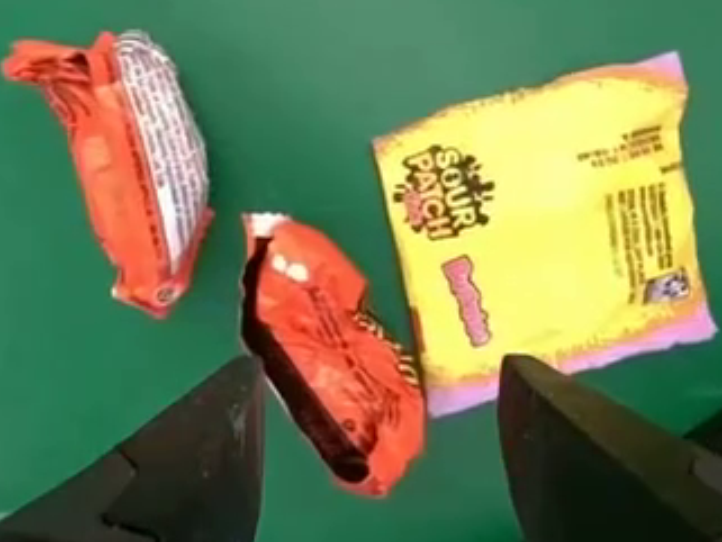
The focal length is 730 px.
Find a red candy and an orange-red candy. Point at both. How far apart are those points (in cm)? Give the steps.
Red candy: pixel (329, 381), depth ≈ 17.4 cm
Orange-red candy: pixel (127, 133), depth ≈ 15.9 cm
Difference in the image plane ≈ 7.2 cm
Depth difference = 17.4 - 15.9 = 1.5 cm
Total distance = √(difference in the image plane² + depth difference²) = √(7.2² + 1.5²) = 7.4 cm
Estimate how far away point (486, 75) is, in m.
0.184
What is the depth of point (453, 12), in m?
0.182
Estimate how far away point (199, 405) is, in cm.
8.5
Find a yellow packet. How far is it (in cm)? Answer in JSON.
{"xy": [547, 235], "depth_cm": 18.4}
